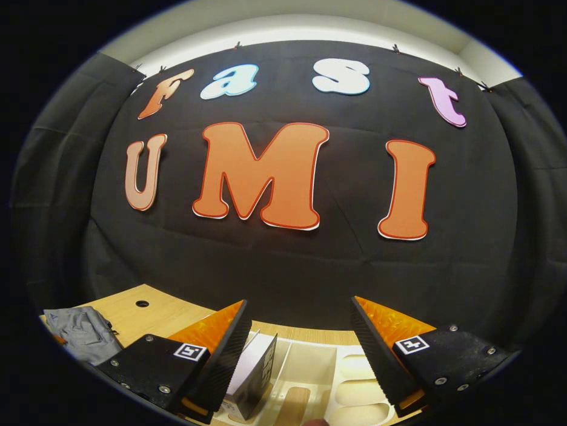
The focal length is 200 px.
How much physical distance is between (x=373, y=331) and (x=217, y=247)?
1.737ft

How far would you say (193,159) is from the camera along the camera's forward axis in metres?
0.535

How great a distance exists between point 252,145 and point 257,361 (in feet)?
1.739

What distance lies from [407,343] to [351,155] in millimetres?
478

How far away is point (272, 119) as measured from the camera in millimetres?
492

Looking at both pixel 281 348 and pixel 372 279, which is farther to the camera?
pixel 372 279

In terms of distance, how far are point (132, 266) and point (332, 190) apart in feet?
2.879

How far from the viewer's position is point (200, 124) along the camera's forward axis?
537 mm

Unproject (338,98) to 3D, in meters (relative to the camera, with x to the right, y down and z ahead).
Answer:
(0.157, -0.383, 0.461)

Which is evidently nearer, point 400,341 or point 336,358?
point 400,341

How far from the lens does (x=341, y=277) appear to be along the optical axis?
1.600 feet

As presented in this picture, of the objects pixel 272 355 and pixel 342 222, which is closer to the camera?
pixel 272 355

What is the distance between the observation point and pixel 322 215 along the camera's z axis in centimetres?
47.8

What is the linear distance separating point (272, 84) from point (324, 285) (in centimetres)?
72.2

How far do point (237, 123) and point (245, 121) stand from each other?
26mm

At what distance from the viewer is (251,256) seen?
0.529 metres

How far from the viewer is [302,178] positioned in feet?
1.562

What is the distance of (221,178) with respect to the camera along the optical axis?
0.517 meters

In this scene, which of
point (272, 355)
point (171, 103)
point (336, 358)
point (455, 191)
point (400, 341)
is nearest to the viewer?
point (400, 341)

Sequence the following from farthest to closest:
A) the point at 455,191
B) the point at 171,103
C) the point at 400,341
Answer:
the point at 171,103
the point at 455,191
the point at 400,341

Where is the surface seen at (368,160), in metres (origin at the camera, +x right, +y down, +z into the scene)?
(0.215, -0.155, 0.449)

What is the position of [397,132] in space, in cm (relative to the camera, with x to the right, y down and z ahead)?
(31.3, -26.0, 43.2)

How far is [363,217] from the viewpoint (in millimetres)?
461
